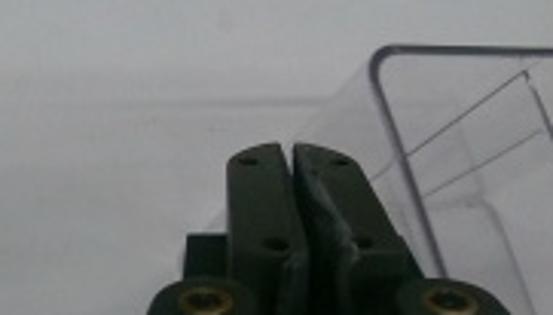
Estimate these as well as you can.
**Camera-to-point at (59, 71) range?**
20.1 cm

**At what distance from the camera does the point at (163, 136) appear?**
20.6 cm

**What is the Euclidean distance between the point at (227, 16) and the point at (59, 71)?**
6.6 cm

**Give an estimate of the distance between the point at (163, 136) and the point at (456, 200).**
11.0 cm

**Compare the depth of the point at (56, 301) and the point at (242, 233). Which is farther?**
The point at (56, 301)

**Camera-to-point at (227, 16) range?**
23.8 cm

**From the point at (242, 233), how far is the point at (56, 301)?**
10.3 cm

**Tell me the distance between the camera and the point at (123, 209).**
19.1 cm

